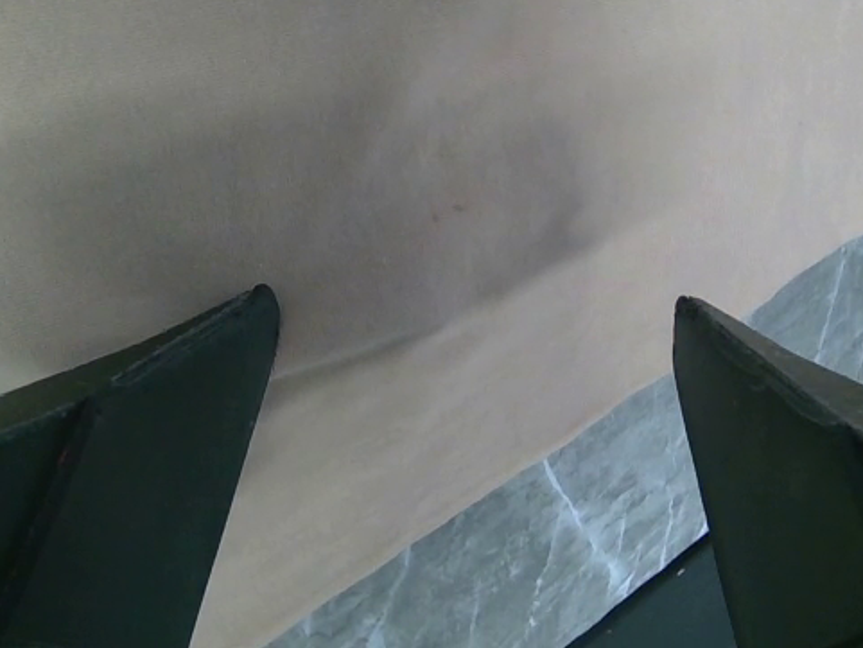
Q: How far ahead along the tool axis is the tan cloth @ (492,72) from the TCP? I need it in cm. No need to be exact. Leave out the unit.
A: 5
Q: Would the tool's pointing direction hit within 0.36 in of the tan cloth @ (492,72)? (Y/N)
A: N.
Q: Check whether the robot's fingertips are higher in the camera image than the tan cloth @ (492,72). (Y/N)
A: N.
